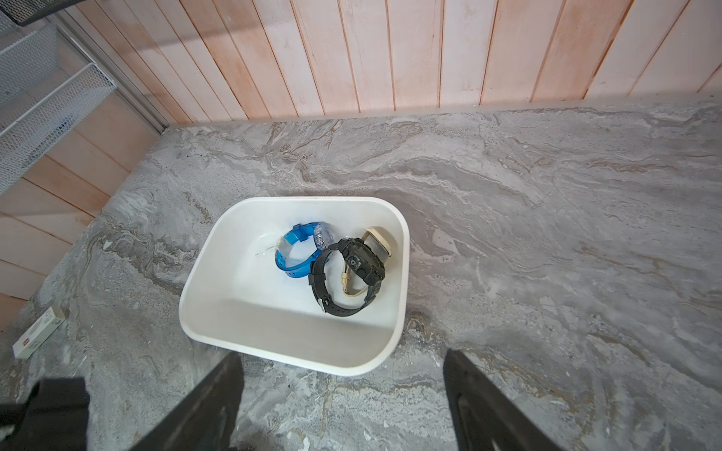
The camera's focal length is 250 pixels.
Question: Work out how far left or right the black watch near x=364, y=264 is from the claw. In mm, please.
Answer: 16 mm to the right.

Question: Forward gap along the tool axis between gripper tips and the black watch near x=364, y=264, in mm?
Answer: Roughly 143 mm.

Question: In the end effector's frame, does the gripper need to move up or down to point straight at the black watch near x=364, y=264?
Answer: Down.

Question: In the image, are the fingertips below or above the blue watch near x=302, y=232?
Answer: Below.

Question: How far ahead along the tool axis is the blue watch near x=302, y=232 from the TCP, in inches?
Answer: Roughly 9 in.

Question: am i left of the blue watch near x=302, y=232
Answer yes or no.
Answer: No.

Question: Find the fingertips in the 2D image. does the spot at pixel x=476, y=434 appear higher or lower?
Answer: Lower.

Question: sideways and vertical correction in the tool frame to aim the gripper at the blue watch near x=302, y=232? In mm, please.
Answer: 62 mm to the left, 75 mm down.

